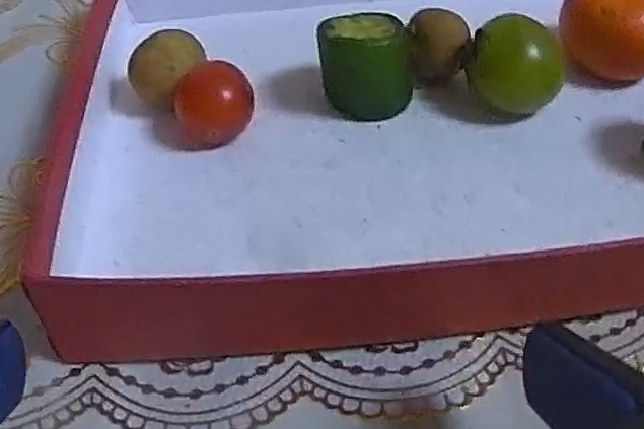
Question: If the tan round fruit located at 169,53's image x-coordinate (increasing rightward) were mistakenly reported using the big green tomato located at 518,67's, would the value be too large or too small?
Answer: too large

Question: If you traced a finger across the picture starting from its right side, would it hit the big green tomato located at 518,67 after the tan round fruit located at 169,53?
Answer: no

